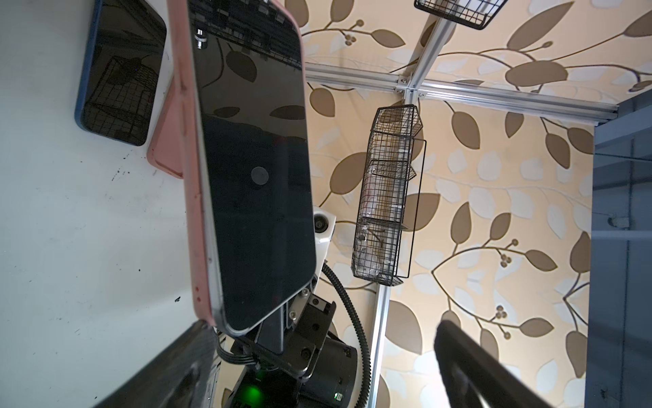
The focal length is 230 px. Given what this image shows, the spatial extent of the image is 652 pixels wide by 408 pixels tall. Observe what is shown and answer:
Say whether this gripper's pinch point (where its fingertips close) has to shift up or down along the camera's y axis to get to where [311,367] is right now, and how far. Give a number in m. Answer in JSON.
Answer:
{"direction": "down", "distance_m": 0.065}

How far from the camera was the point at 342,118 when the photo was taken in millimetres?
681

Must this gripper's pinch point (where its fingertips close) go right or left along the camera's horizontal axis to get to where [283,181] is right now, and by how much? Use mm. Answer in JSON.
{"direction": "left", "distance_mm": 23}

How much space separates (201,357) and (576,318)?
88.4cm

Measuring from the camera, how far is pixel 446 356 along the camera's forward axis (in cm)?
8.5

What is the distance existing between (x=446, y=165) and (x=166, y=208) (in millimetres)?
661

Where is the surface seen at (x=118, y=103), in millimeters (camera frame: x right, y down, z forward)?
(-220, -100, 242)

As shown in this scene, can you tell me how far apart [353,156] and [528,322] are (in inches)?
24.22

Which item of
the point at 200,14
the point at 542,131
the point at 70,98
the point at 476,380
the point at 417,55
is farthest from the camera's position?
the point at 542,131

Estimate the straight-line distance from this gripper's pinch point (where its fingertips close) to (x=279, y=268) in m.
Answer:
0.044

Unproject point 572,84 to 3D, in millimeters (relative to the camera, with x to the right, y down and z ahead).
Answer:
(615, -280, 565)

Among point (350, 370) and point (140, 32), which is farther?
point (140, 32)

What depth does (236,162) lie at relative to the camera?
0.105 m

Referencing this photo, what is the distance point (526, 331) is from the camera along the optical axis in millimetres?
586

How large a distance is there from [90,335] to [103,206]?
0.139 metres

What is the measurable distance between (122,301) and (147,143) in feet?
0.635

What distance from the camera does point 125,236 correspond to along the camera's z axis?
0.283 m

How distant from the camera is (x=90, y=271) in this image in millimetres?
248

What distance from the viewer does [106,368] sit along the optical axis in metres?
0.285

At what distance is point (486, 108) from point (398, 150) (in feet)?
0.974

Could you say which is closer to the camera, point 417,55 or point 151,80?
point 151,80

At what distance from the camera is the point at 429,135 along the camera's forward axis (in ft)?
2.134

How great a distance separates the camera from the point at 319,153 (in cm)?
67.3

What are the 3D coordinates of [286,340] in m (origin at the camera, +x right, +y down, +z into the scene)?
(-0.029, 0.095, 0.169)

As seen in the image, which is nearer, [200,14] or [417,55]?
[200,14]

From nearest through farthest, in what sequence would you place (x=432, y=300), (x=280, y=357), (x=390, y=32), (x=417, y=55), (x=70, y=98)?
(x=280, y=357)
(x=70, y=98)
(x=390, y=32)
(x=417, y=55)
(x=432, y=300)

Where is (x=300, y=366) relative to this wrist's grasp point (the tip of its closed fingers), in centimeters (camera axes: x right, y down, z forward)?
(-1.7, 5.9, 7.1)
